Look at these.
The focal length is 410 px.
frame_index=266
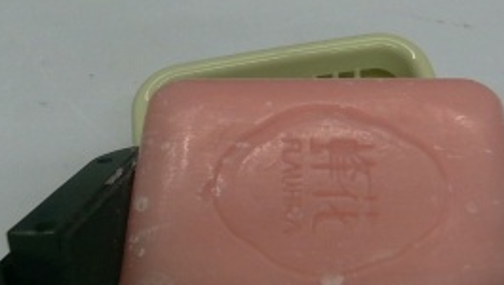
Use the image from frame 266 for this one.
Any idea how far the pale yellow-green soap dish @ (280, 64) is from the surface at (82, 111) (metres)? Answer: about 0.101 m
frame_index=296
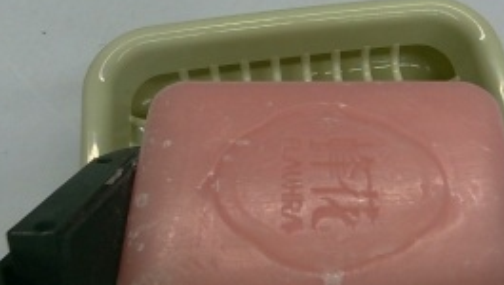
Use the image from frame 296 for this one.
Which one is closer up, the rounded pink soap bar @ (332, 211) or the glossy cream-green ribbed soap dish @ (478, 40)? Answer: the rounded pink soap bar
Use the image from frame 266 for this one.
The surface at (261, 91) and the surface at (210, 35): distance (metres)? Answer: about 0.146 m
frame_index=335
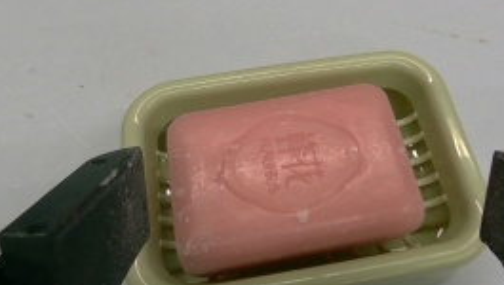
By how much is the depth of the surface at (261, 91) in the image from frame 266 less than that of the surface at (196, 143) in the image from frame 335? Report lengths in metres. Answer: 0.047 m
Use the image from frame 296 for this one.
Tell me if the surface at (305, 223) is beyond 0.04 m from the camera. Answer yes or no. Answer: yes
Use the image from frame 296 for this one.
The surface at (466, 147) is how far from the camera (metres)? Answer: about 0.077 m
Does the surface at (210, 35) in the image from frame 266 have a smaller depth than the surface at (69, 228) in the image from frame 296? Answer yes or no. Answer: no
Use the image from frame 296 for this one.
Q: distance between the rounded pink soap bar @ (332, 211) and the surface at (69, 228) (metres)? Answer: about 0.043 m
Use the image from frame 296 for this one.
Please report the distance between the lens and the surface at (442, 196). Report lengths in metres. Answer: about 0.073 m
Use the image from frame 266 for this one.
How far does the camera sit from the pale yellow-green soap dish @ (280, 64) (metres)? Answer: about 0.173 m
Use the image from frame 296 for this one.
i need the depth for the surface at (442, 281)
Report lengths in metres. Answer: about 0.067 m
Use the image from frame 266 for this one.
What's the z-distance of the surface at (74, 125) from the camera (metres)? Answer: about 0.201 m
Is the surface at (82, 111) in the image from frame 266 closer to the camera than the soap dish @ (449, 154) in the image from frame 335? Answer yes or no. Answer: no
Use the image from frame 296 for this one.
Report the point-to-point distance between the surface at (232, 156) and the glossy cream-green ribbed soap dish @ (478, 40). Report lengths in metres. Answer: about 0.087 m
